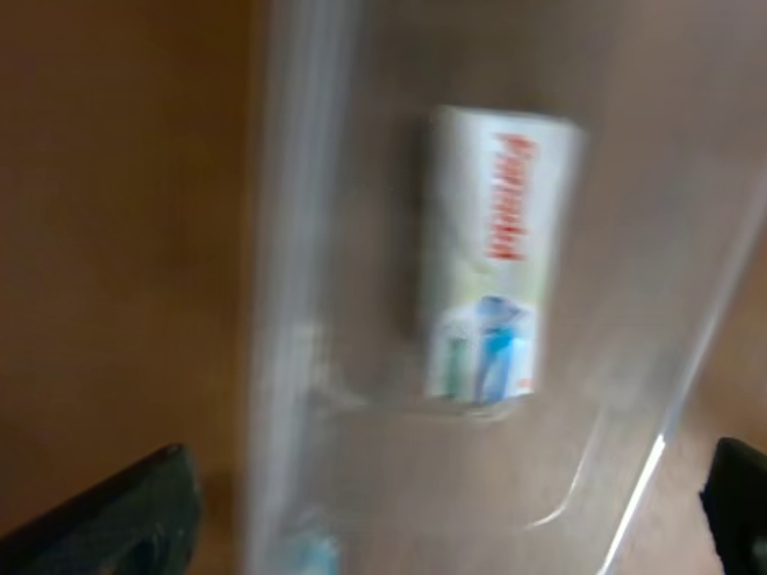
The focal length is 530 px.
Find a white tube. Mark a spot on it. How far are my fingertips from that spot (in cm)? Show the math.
Where the fingertips would meet: pixel (452, 469), depth ≈ 9.5 cm
White tube: pixel (505, 151), depth ≈ 20.6 cm
Forward = object depth − fingertip depth = 20.6 − 9.5 = 11.1 cm
Right of the fingertips ≈ 2.0 cm
Down from the fingertips ≈ -8.4 cm
Distance = √(forward² + right² + down²) = √(11.1² + 2.0² + (-8.4)²) = 14.1 cm
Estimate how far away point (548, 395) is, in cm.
29.0
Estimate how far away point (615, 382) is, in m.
0.294
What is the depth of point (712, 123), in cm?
24.4
